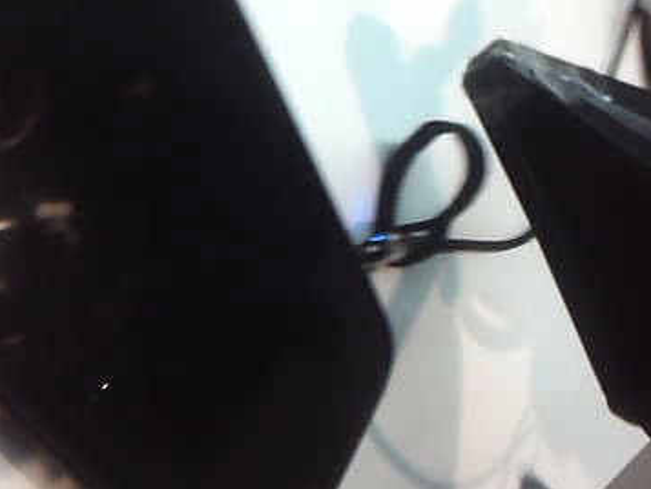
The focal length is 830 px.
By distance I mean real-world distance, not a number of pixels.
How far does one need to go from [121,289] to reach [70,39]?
1.67 inches

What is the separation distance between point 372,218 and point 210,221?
8.3cm

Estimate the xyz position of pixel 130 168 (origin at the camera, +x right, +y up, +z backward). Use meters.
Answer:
(-0.032, 0.012, -0.134)

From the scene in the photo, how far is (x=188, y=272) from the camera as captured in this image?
151 mm

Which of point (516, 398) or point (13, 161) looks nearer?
point (13, 161)

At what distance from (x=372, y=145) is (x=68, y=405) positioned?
0.386 feet

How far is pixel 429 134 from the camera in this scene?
0.755ft

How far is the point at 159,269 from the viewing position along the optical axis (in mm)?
144

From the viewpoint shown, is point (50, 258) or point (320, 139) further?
point (320, 139)

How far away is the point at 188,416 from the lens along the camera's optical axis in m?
0.16

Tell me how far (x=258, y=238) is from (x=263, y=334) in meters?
0.02

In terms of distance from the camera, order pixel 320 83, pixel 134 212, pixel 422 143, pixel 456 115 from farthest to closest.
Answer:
pixel 456 115
pixel 422 143
pixel 320 83
pixel 134 212

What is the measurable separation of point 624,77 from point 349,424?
29.5 cm

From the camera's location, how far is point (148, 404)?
5.83 inches

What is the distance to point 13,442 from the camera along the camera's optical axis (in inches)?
5.36

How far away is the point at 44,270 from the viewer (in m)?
0.12

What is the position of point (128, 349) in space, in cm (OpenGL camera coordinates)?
(-3.4, -1.8, -14.2)

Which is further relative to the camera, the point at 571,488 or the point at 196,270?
the point at 571,488

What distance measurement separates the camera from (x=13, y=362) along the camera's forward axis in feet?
0.40

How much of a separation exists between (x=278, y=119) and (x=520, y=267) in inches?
7.80

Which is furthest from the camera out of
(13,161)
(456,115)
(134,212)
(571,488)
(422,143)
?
(571,488)

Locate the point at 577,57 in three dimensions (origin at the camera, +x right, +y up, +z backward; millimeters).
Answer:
(109, 81, -362)

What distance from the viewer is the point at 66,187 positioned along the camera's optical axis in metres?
0.12
